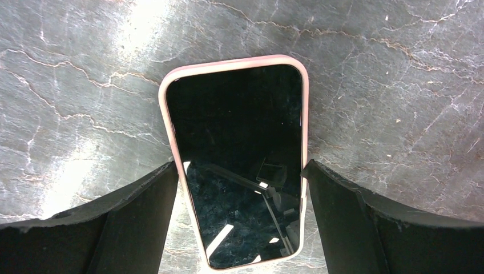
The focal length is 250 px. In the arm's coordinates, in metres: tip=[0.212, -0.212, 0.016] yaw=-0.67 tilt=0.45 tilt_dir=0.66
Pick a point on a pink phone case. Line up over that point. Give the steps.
Pink phone case: at (202, 68)
Where the gripper would land: (242, 168)
Error right in the picture ≈ -0.020 m
Error up in the picture ≈ 0.059 m
Picture right, in the arm's axes = (cos(yaw), sin(yaw)) = (cos(-0.67), sin(-0.67)) = (0.784, -0.621)
Picture up, in the arm's axes = (-sin(yaw), cos(yaw)) = (0.621, 0.784)
Move = error right × picture right + error up × picture up = -0.020 × (0.784, -0.621) + 0.059 × (0.621, 0.784) = (0.021, 0.059) m
Goal = tip + move = (0.212, -0.212) + (0.021, 0.059) = (0.233, -0.153) m
Distance to move = √(0.021² + 0.059²) = 0.063 m
Already lined up (within 0.02 m)? 0.063 ≥ 0.02, so no
